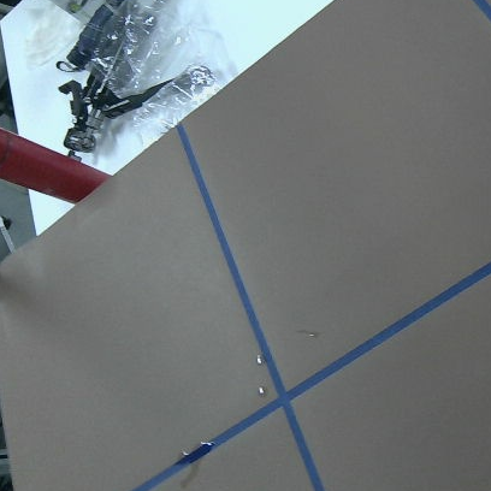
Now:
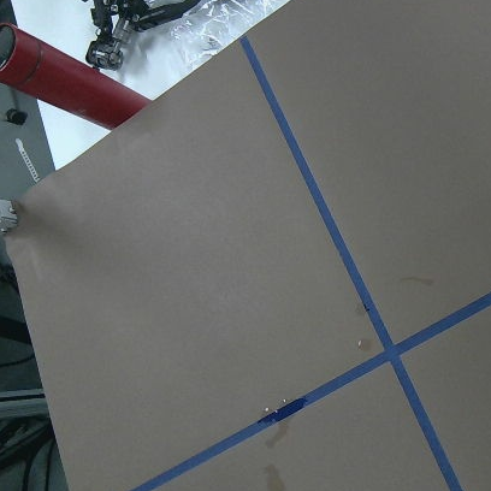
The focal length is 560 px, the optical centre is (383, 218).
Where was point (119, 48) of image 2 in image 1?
[92, 134]
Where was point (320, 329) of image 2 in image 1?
[228, 378]
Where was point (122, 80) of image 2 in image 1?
[95, 160]
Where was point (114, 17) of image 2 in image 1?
[89, 107]
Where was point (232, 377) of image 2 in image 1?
[156, 423]
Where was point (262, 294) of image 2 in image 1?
[184, 348]
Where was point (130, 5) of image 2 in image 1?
[101, 97]
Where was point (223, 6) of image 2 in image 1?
[175, 96]
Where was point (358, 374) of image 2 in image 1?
[256, 419]
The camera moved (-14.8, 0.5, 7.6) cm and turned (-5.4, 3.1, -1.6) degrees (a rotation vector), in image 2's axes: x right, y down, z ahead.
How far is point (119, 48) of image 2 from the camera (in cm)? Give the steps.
In image 1: (92, 134)
Lens distortion: small
With the camera's turn undone = (92, 134) rotated by (5.4, -3.1, 1.6) degrees = (49, 67)
Disparity in x = 49 - 119 = -70 px
Pixels from centre = 49 - 383 = -334 px
Depth = (focal length * move right - pixels from centre * move ahead) / disparity = (560 * (-14.8) - (-334) * 7.6) / (-70) = (-8288 - (-2538.4)) / (-70) = -5749.6 / (-70) = 82.1 cm
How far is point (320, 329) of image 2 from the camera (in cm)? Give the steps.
In image 1: (228, 378)
Lens distortion: small
With the camera's turn undone = (228, 378) rotated by (5.4, -3.1, 1.6) degrees = (195, 320)
Disparity in x = 195 - 320 = -125 px
Pixels from centre = 195 - 383 = -188 px
Depth = (focal length * move right - pixels from centre * move ahead) / disparity = (560 * (-14.8) - (-188) * 7.6) / (-125) = (-8288 - (-1428.8)) / (-125) = -6859.2 / (-125) = 54.9 cm
